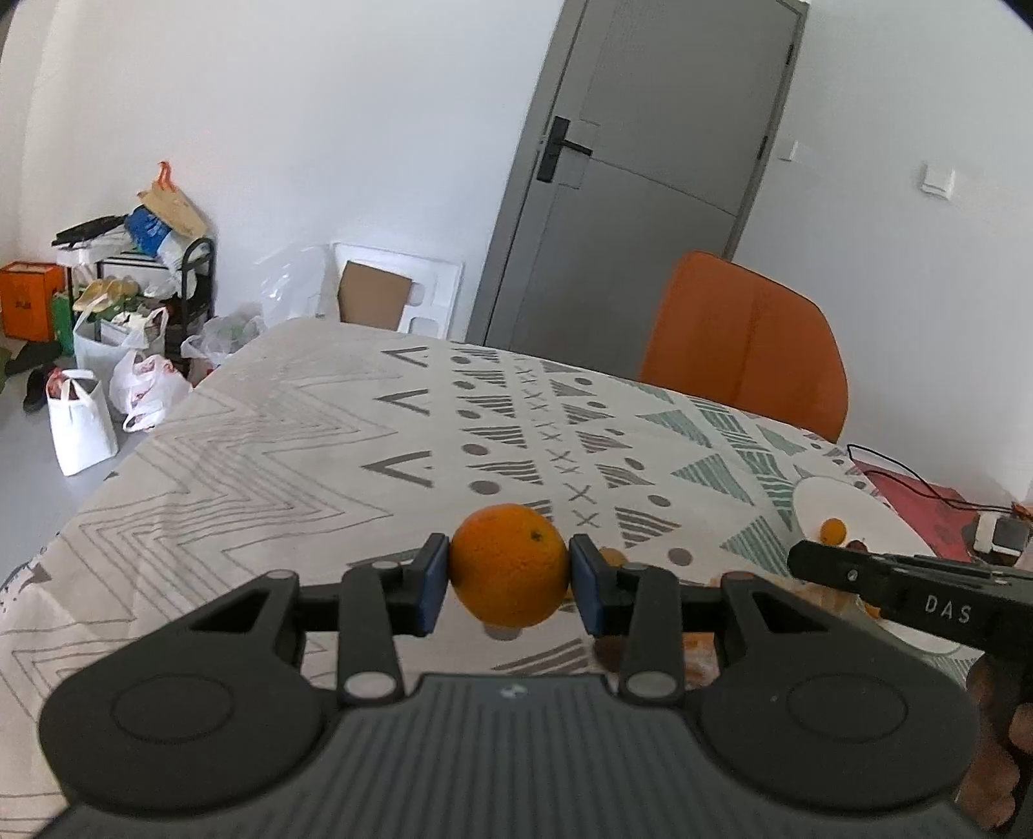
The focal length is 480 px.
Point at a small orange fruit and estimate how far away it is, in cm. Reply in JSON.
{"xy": [507, 557], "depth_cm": 13.0}
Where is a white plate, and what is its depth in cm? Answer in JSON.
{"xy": [819, 499], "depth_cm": 34.9}
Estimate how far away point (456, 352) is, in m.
0.457
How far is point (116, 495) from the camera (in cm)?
19.3
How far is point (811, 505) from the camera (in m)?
0.339
